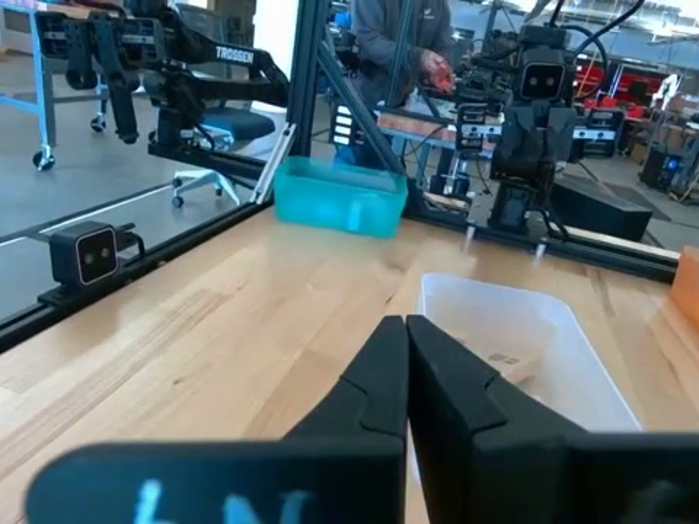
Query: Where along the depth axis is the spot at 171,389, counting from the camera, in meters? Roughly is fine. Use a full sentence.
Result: From the lens, the spot at 171,389 is about 0.33m away.
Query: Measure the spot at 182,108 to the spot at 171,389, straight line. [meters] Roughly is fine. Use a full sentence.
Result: The real-world distance between the spot at 182,108 and the spot at 171,389 is approximately 0.64m.
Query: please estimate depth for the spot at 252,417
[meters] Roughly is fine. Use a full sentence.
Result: The photo places the spot at 252,417 at a depth of 0.31m.
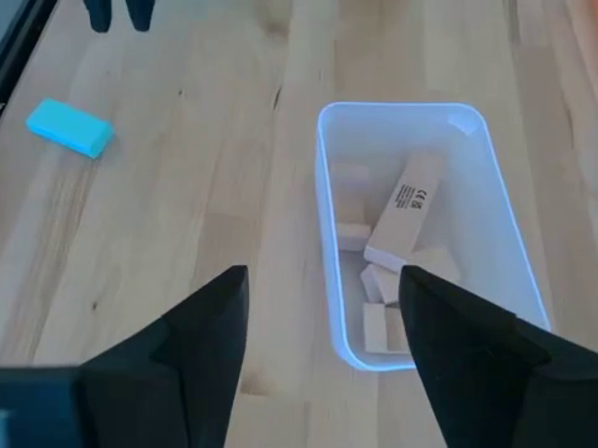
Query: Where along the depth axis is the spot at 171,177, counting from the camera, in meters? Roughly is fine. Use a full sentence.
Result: From the lens, the spot at 171,177 is about 0.33m away.
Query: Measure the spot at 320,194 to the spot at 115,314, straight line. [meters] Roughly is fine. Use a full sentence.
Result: The real-world distance between the spot at 320,194 and the spot at 115,314 is approximately 0.18m.
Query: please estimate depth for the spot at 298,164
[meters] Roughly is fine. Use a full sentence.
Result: The photo places the spot at 298,164 at a depth of 0.35m.
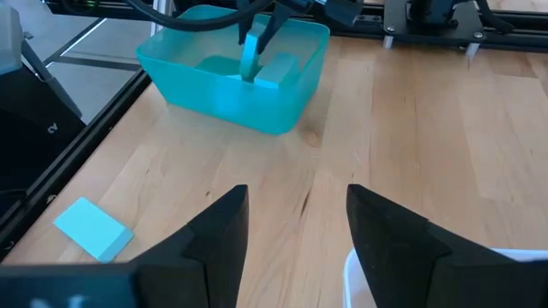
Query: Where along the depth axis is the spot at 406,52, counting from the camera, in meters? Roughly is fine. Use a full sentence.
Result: From the lens, the spot at 406,52 is about 0.41m away.
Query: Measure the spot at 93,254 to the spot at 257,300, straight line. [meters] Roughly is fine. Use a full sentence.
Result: The real-world distance between the spot at 93,254 and the spot at 257,300 is approximately 0.13m.
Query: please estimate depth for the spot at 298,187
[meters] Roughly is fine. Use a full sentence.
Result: The photo places the spot at 298,187 at a depth of 0.27m.
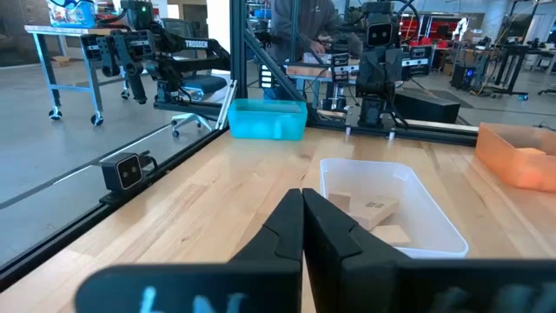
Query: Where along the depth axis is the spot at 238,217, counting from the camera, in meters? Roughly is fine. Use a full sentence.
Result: From the lens, the spot at 238,217 is about 0.38m away.
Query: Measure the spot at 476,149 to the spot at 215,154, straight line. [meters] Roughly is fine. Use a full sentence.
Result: The real-world distance between the spot at 476,149 and the spot at 215,154 is approximately 0.59m.
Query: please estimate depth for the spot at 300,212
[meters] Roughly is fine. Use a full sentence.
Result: The photo places the spot at 300,212 at a depth of 0.08m.
